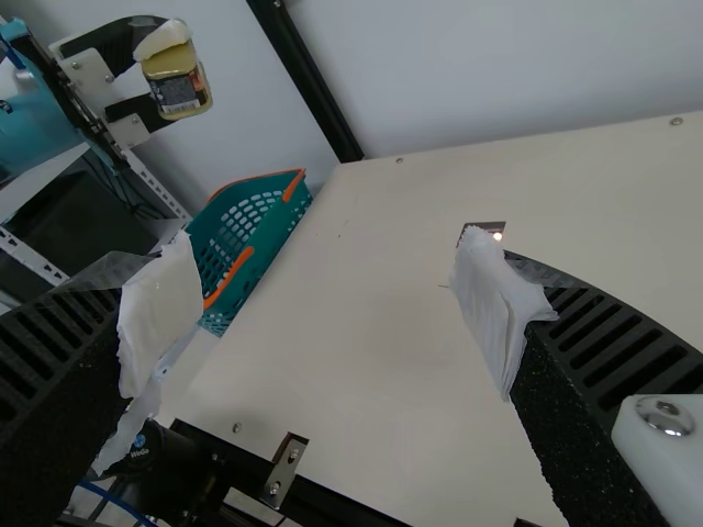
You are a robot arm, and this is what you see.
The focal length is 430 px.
Looking at point <242, 37> and point <270, 411>, what sits nearer the lens is point <270, 411>.
The range from the camera to point <9, 198> is 103 centimetres.
The depth of point <473, 82> is 72 centimetres.
From the lens, point <361, 45> is about 76 centimetres away.
The straight-line distance between point <458, 159> and point <242, 37> is 50 centimetres.
The direct distance between point <361, 45> and point <473, 82> works out to 21 centimetres.
